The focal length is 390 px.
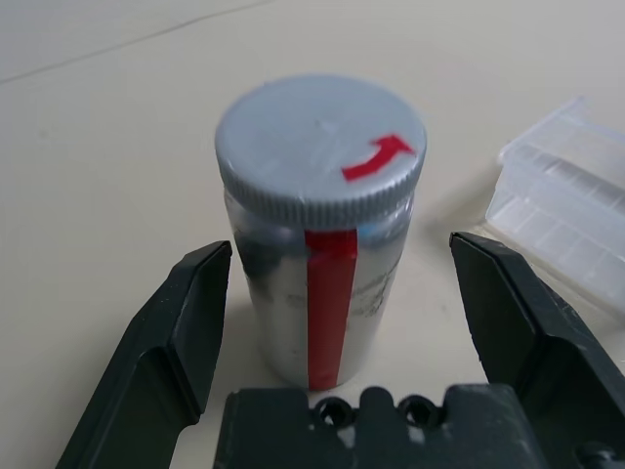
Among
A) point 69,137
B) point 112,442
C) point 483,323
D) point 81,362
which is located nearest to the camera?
point 112,442

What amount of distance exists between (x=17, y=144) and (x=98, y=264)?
0.128 m

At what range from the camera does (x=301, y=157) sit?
0.264 feet

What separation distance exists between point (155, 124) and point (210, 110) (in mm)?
41

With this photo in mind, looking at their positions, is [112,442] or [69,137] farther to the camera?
[69,137]

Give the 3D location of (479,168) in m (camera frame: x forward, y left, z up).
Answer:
(0.253, -0.110, 0.045)

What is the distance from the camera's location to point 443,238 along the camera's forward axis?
21.7 cm

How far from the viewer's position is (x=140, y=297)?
0.618 ft

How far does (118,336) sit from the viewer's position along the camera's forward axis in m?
0.175

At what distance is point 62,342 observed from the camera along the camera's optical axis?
0.565 feet

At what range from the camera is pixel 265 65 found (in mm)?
333

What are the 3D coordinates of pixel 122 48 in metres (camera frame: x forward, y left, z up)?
(0.342, 0.170, 0.169)

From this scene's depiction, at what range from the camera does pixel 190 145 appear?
0.861ft

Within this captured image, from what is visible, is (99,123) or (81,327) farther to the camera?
(99,123)

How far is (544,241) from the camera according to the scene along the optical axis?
0.218 m

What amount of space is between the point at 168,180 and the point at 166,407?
184 mm

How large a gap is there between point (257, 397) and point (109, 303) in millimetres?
151

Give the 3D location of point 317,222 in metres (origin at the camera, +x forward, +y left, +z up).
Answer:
(0.077, -0.001, 0.003)

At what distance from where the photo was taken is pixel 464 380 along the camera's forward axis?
0.168 meters

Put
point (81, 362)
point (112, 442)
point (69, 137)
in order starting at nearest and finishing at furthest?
point (112, 442) → point (81, 362) → point (69, 137)

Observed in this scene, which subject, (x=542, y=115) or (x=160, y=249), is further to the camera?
(x=542, y=115)

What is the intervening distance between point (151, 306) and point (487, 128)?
273mm

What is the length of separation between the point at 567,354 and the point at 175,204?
0.206 m
